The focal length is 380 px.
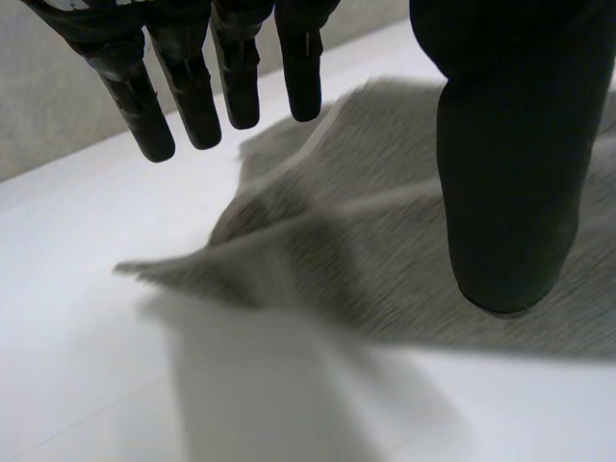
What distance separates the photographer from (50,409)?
20.9cm

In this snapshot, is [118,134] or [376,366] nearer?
[376,366]

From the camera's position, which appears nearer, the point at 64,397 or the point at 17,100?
the point at 64,397

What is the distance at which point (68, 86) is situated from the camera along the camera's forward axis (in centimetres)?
56.5

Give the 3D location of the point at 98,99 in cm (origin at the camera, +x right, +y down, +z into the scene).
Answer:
(-33.1, -21.2, 58.9)

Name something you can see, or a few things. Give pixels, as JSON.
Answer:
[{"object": "cloth", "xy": [385, 241]}]

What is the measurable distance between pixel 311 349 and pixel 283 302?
1.45 inches

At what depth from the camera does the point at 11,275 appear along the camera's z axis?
1.119ft

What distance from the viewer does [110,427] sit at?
0.190 meters

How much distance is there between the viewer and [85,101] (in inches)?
22.93

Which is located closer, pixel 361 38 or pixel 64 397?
pixel 64 397

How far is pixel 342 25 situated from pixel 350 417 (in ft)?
2.313

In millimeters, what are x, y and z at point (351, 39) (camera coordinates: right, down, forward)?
(81, -369, 712)

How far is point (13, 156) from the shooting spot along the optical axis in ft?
1.894

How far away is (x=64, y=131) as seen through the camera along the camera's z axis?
0.590 m

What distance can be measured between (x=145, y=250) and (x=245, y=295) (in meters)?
0.126

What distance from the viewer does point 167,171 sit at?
0.435m

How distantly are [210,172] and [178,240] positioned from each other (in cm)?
11.3
